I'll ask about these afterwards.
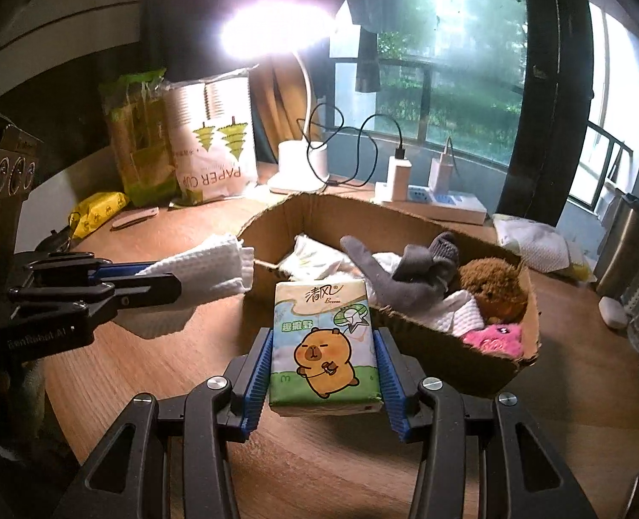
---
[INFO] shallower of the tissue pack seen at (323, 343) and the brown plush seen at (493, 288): the tissue pack
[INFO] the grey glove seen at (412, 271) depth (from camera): 19.8 centimetres
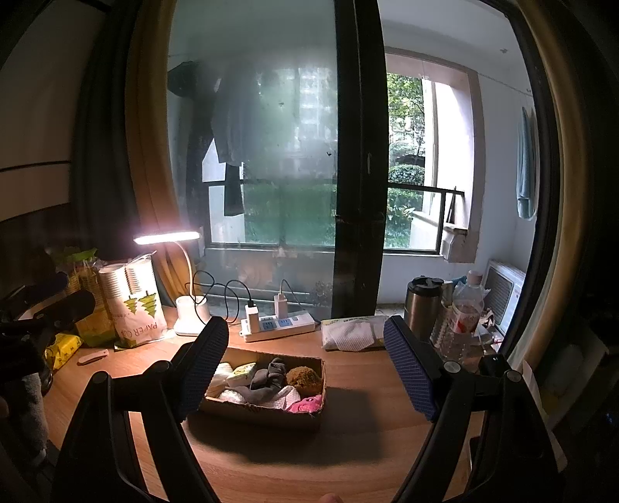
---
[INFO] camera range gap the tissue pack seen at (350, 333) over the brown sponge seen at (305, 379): 18.0 centimetres
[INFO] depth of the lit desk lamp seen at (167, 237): 43.5 centimetres
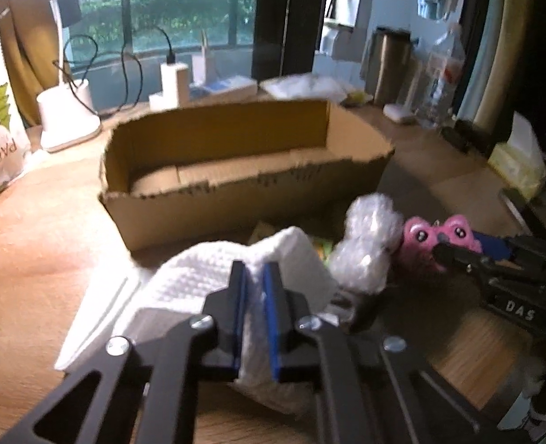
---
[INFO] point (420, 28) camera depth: 169.0 centimetres
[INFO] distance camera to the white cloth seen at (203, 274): 13.6 centimetres
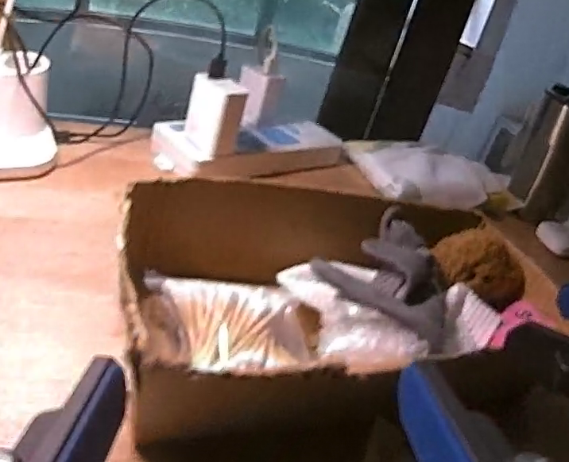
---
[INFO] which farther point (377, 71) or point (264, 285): point (377, 71)
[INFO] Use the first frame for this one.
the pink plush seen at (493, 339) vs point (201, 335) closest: the pink plush seen at (493, 339)
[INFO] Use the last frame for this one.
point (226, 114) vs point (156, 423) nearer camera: point (156, 423)
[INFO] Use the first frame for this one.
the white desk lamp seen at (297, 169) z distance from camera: 45.1 centimetres
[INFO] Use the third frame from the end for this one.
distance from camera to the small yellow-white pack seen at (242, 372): 37.1 centimetres
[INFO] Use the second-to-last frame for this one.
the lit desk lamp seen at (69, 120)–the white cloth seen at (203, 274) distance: 36.5 centimetres
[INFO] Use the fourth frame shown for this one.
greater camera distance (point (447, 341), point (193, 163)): point (193, 163)
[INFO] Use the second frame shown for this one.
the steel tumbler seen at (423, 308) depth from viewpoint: 47.9 centimetres
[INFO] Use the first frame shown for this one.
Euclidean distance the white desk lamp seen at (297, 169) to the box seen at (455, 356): 40.1 centimetres
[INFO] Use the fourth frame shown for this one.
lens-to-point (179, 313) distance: 23.3 centimetres
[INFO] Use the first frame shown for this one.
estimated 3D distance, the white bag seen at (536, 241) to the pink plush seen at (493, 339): 24.3 centimetres
